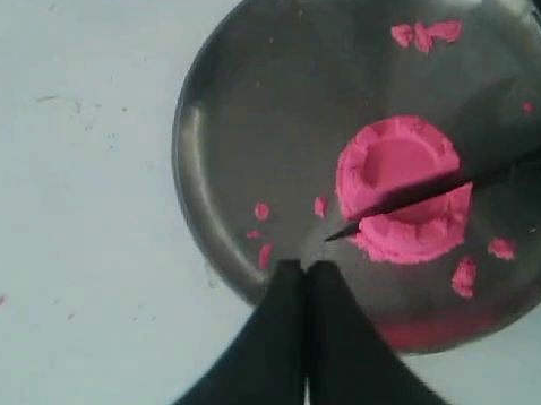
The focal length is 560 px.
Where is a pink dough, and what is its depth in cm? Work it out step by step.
Position in the image: (503, 249)
Edge pixels: (488, 245), (515, 252)
Size in pixels = √((515 − 488)² + (252 − 245)²) = 28 px
Real size ≈ 1.5 cm
Depth = focal length × real size / size in pixels = 560 × 1.5 / 28 = 30.0 cm
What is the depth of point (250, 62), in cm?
37.6
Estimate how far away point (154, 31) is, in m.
0.401
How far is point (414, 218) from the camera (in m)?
0.309
